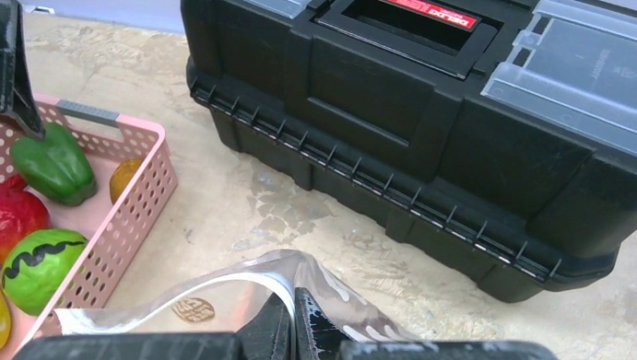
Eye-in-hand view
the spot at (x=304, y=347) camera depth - 3.3 inches.
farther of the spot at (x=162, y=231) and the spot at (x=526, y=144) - The spot at (x=162, y=231).
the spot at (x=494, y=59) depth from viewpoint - 11.3 inches.
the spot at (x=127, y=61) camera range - 23.8 inches.
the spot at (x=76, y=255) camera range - 13.6 inches.
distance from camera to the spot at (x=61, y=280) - 13.1 inches.
